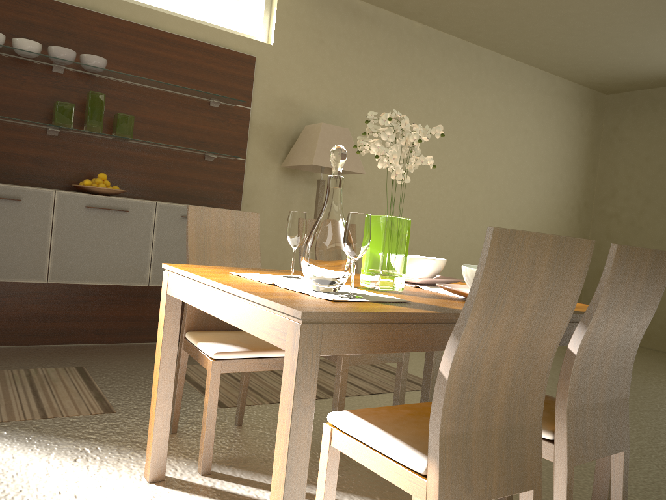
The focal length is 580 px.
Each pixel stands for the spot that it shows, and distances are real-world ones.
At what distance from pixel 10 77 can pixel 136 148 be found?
2.83 ft

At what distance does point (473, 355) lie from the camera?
4.19 feet

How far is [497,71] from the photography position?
6.08m

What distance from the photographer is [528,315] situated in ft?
4.32

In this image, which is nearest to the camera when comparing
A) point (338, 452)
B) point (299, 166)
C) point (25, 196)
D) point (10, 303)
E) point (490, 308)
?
point (490, 308)

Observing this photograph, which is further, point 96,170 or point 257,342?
point 96,170

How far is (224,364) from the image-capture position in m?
2.19

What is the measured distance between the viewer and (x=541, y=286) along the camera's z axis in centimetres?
131

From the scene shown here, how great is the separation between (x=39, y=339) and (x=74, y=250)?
727mm

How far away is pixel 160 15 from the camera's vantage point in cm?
413

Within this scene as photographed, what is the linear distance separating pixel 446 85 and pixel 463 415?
4.90 metres

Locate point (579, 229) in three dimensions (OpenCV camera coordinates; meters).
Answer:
(3.04, -0.25, 7.12)

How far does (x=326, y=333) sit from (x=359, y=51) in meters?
4.26

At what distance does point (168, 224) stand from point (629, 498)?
3.03 metres

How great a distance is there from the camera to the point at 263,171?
4.68 meters

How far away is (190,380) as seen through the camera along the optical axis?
3408mm

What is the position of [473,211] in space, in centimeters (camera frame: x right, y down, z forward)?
(148, -40, 607)

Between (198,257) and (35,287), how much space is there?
187cm

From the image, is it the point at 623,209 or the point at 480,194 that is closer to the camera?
the point at 480,194

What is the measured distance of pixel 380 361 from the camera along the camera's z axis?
104 inches

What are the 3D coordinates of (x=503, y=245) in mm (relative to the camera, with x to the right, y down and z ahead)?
(356, -10, 1202)

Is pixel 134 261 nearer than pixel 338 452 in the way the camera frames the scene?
No

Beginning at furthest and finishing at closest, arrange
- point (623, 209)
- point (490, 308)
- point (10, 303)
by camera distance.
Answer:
point (623, 209) > point (10, 303) > point (490, 308)
